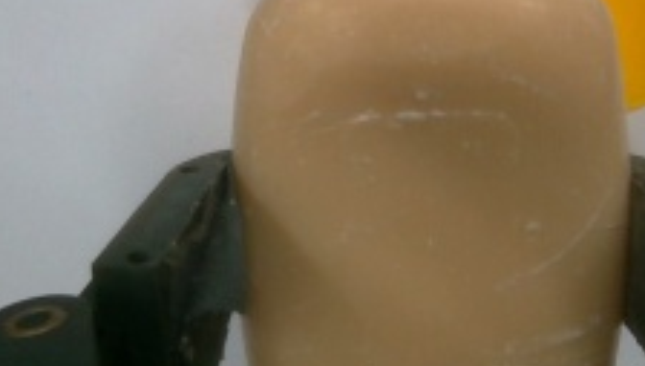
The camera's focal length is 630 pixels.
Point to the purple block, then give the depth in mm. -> purple block not visible
Need depth of the spot at column 413, row 263 from the camera. In mm, please. -> 80 mm
What's the depth of the tan block seen at column 433, row 208 in this frame in mm? -> 79 mm
Estimate the real-world distance between the spot at column 38, row 324 and the spot at column 583, row 53. In mm, please. -> 70 mm
